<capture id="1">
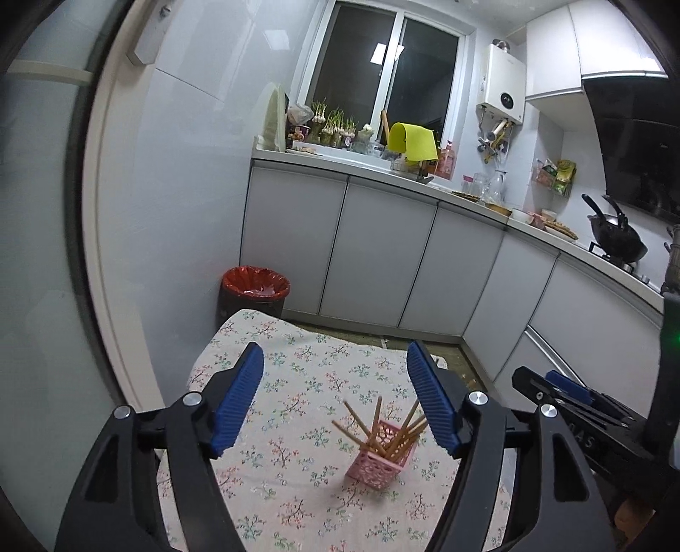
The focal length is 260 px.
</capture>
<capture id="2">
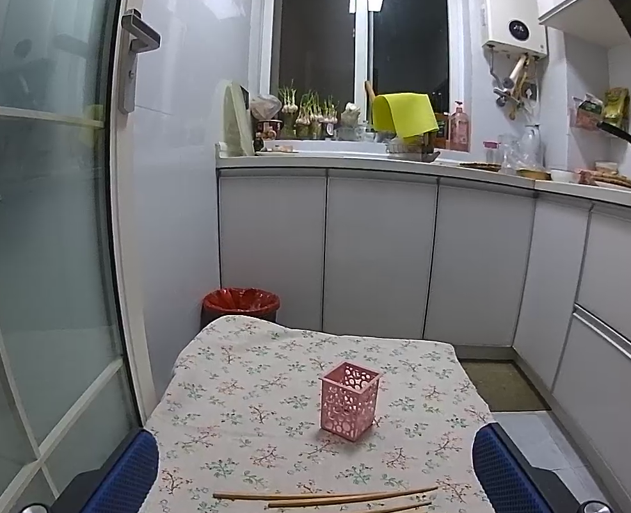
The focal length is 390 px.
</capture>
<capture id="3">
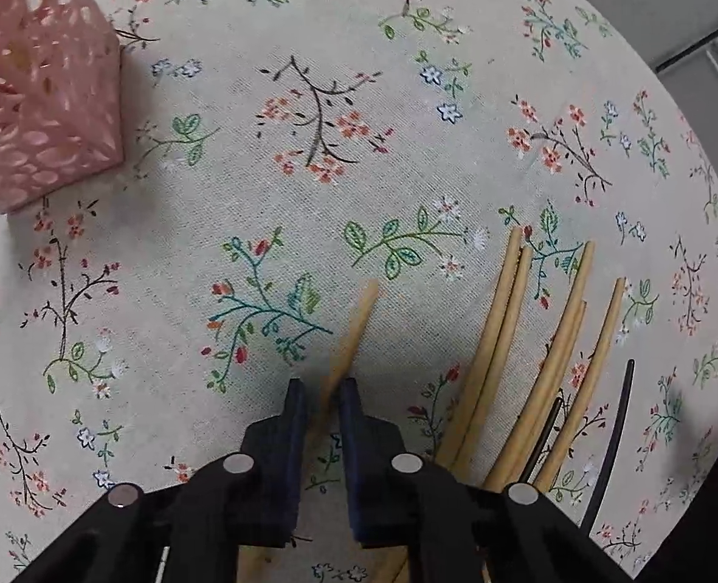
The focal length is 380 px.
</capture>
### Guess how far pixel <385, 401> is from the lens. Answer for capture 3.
12.7 centimeters

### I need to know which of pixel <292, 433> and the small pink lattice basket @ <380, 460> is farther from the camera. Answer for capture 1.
pixel <292, 433>

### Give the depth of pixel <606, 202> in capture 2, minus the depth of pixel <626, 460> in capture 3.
76.0 centimeters

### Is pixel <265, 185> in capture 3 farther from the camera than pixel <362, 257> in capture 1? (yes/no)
no

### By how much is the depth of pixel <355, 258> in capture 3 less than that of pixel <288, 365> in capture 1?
44.4 centimeters

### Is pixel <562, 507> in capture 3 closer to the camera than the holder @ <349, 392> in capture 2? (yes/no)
yes

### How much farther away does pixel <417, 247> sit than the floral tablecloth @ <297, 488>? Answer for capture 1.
81.0 centimeters

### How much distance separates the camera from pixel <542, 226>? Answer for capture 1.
112.0 centimeters

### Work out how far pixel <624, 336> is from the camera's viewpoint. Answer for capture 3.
14.3 centimeters

